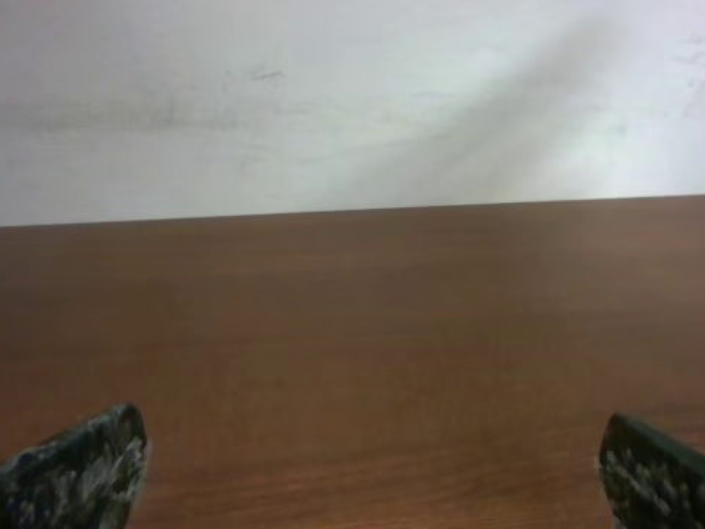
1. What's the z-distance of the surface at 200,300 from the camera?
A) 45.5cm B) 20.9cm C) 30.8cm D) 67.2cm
A
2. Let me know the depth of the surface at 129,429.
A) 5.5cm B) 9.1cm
B
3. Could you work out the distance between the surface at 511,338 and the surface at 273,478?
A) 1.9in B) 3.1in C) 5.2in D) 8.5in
D
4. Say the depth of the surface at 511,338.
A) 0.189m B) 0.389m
B
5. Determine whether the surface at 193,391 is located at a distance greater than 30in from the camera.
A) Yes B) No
B
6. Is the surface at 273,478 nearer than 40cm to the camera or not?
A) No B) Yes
B
